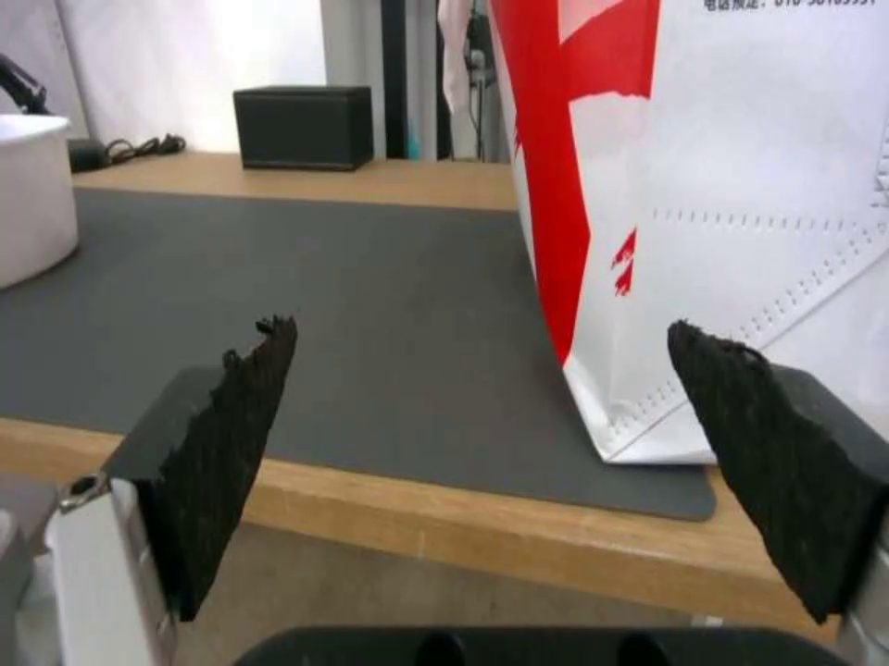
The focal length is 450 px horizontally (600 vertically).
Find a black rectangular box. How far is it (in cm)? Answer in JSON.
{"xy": [292, 126], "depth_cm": 74.0}
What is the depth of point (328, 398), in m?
0.28
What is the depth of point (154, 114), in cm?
91.8
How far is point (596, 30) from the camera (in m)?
0.20
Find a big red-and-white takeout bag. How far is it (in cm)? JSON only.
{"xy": [702, 140], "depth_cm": 18.8}
